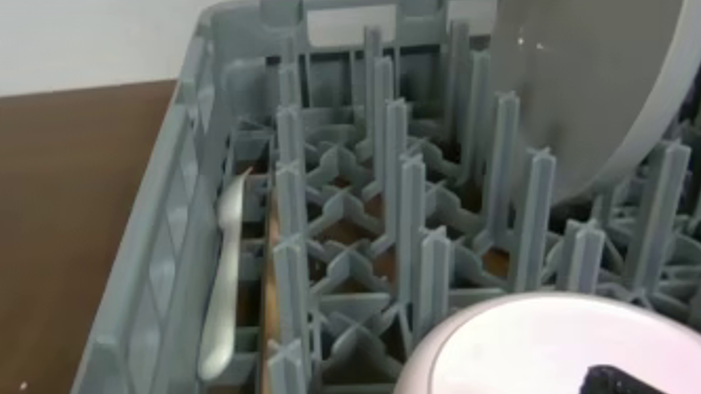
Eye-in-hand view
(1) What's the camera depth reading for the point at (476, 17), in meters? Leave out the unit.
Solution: 0.481
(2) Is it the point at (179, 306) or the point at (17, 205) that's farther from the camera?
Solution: point at (17, 205)
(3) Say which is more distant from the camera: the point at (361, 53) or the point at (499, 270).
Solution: point at (361, 53)
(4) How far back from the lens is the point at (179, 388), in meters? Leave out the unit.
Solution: 0.262
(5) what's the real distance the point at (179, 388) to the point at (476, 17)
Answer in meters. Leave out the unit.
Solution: 0.332
